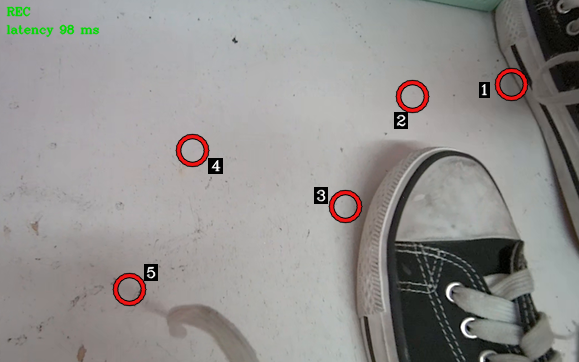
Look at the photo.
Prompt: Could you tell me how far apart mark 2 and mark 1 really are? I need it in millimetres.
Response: 92

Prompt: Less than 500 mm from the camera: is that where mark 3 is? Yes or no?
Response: Yes.

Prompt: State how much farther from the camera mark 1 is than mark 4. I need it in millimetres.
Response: 107

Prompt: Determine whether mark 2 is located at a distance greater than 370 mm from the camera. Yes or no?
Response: No.

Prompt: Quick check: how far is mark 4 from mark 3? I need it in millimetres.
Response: 94

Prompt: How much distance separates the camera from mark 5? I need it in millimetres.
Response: 167

